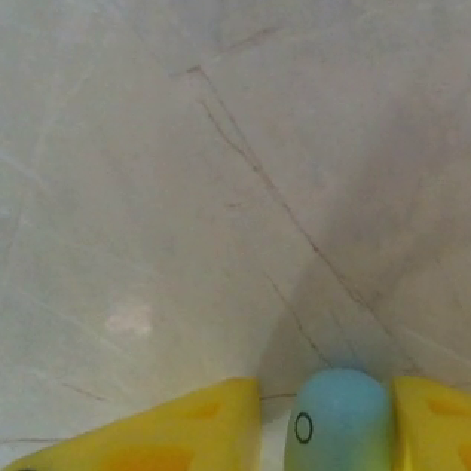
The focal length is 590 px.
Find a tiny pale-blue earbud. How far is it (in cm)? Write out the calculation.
Pixel: (339, 444)
Endpoints: (286, 447), (391, 447)
Span in pixels = 391 - 286 = 105 px
Actual span ≈ 1.5 cm
Distance = focal length × actual span / span in pixels = 590 × 1.5 / 105 = 8.4 cm
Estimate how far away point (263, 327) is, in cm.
8.9
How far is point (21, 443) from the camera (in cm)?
9.8
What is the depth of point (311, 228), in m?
0.083
